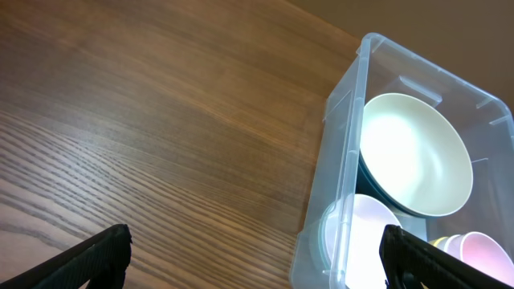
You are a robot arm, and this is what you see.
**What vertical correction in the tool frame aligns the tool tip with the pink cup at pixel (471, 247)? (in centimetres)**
15.3 centimetres down

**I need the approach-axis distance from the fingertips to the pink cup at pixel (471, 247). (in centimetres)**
13.5 centimetres

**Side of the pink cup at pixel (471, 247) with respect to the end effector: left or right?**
right

